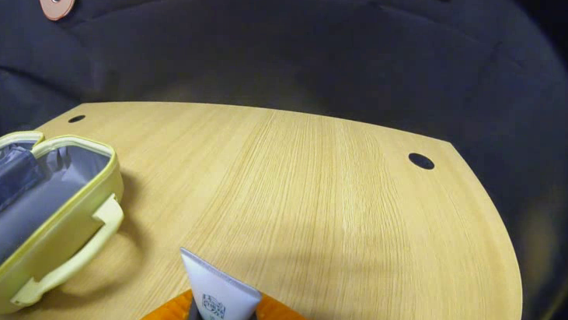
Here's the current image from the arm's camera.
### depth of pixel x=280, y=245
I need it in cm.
Relative to the camera, pixel x=280, y=245 sits at a depth of 24.9 centimeters.

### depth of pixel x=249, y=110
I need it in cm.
Relative to the camera, pixel x=249, y=110 sits at a depth of 54.7 centimeters.

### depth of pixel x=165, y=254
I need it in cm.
Relative to the camera, pixel x=165, y=254 sits at a depth of 21.8 centimeters.

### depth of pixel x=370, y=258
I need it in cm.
Relative to the camera, pixel x=370, y=258 sits at a depth of 24.2 centimeters.

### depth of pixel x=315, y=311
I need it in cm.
Relative to the camera, pixel x=315, y=311 sits at a depth of 18.5 centimeters.

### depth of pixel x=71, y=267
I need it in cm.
Relative to the camera, pixel x=71, y=267 sits at a depth of 12.9 centimeters.

